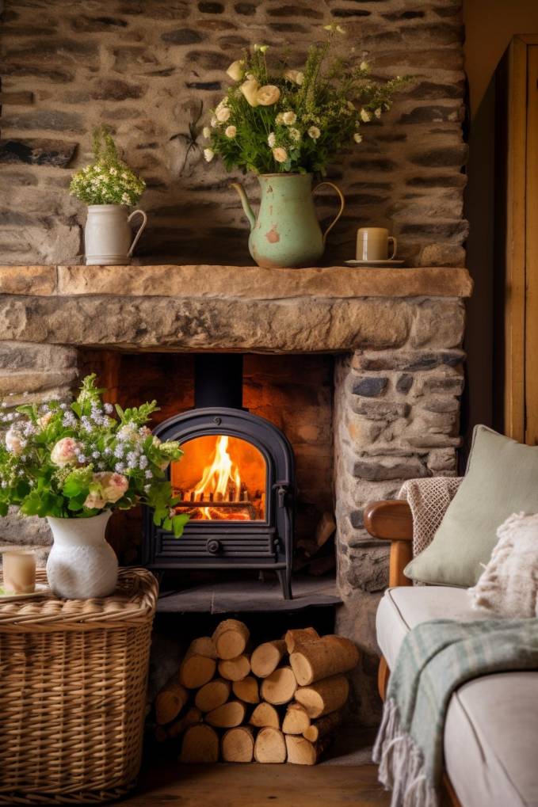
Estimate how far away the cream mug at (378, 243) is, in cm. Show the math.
Opposite edges: (355, 245), (397, 245)
Real size ~ 13.8 cm
Apparent size = 397 - 355 = 42 px
Focal length ~ 850 px
Depth = focal length * real size / apparent size = 850 * 13.8 / 42 = 279.3 cm
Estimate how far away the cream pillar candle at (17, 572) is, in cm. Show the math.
Opposite edges: (19, 549), (19, 594)
Real size ~ 12.5 cm
Apparent size = 594 - 549 = 45 px
Depth = focal length * real size / apparent size = 850 * 12.5 / 45 = 236.1 cm
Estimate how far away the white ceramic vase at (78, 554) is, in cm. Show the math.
Opposite edges: (82, 518), (82, 599)
Real size ~ 22.5 cm
Apparent size = 599 - 518 = 81 px
Depth = focal length * real size / apparent size = 850 * 22.5 / 81 = 236.1 cm
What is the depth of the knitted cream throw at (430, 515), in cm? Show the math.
Opposite edges: (454, 476), (412, 557)
Real size ~ 27.2 cm
Apparent size = sqrt((454 - 412)**2 + (557 - 476)**2) = 91 px
Depth = focal length * real size / apparent size = 850 * 27.2 / 91 = 254.1 cm
